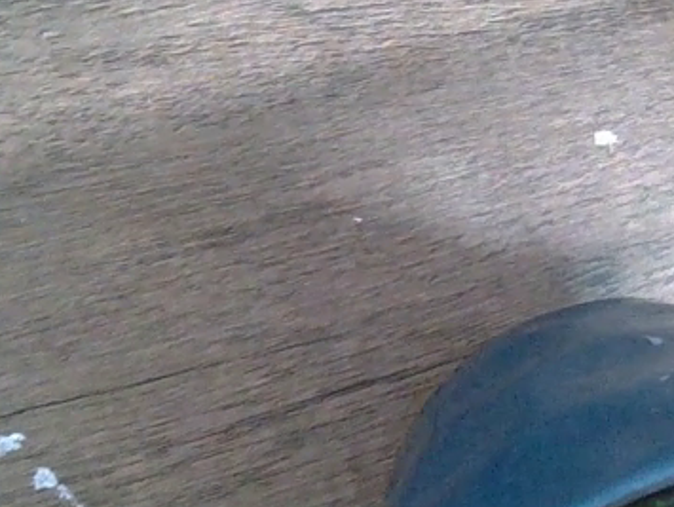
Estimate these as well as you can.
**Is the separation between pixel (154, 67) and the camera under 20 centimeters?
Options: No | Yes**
Yes

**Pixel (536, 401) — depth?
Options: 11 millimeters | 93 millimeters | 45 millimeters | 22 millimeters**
93 millimeters

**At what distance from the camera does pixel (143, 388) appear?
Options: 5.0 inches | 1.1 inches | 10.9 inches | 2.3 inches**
5.0 inches

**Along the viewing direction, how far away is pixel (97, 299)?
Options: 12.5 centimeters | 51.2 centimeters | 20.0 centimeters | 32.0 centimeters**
12.5 centimeters

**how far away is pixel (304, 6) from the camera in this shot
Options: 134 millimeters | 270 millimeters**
134 millimeters

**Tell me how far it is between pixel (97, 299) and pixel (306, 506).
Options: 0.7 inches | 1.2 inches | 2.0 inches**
2.0 inches

